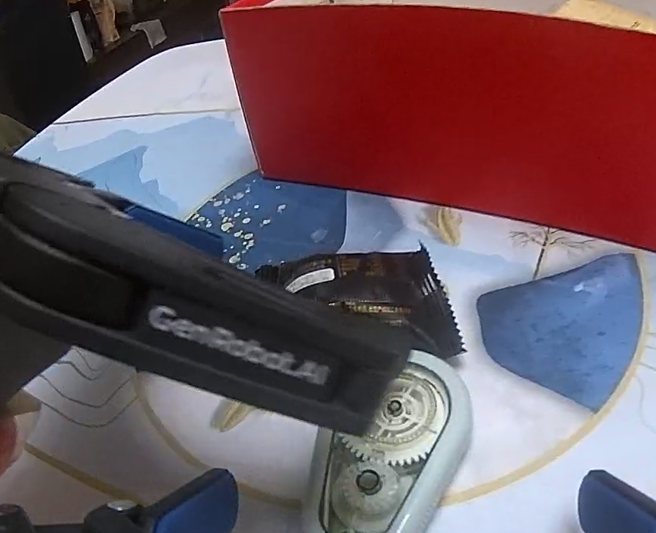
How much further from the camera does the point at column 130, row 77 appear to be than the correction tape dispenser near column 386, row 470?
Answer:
It's 15.9 in deeper.
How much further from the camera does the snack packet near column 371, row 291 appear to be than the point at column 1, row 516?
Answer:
It's 5.0 in deeper.
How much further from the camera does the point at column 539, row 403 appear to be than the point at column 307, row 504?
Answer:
It's 1.0 in deeper.
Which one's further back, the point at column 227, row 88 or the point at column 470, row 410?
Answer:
Probably the point at column 227, row 88.
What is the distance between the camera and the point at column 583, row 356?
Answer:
About 7.6 in.
